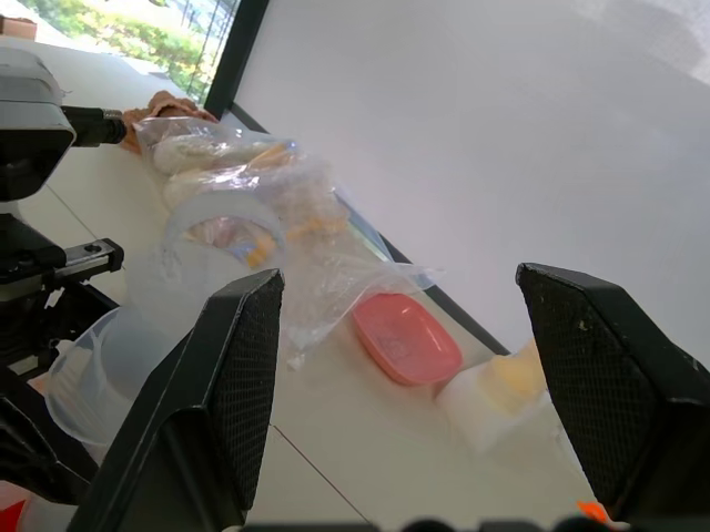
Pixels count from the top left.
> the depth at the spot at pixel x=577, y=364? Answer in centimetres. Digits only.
7.6
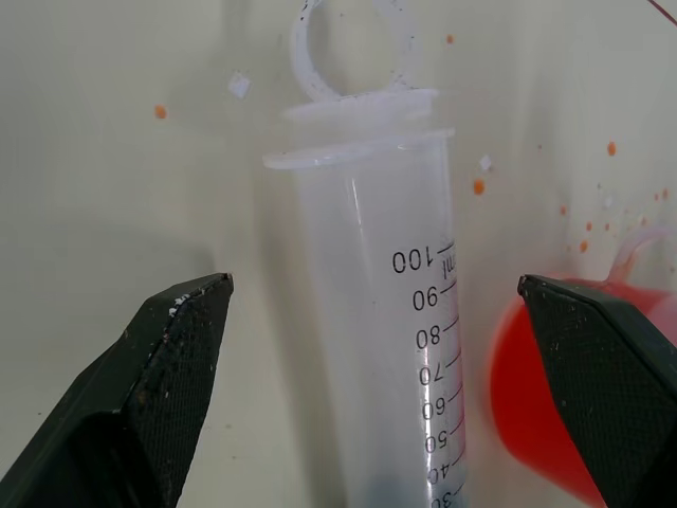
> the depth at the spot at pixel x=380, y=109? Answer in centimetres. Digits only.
9.2
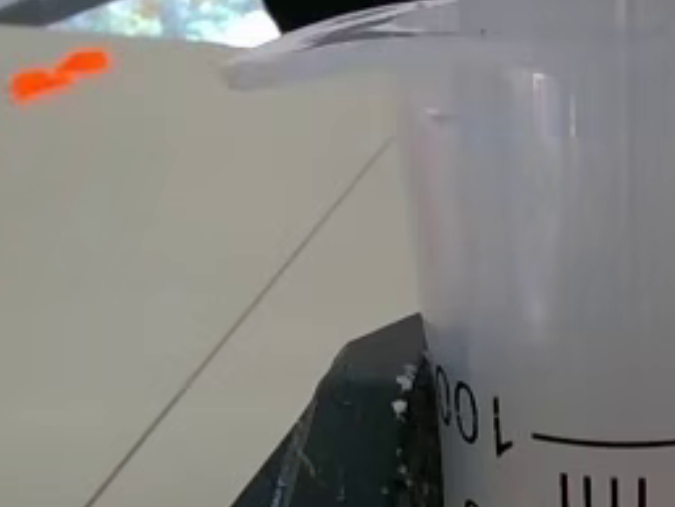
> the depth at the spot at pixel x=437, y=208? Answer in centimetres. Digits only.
8.0
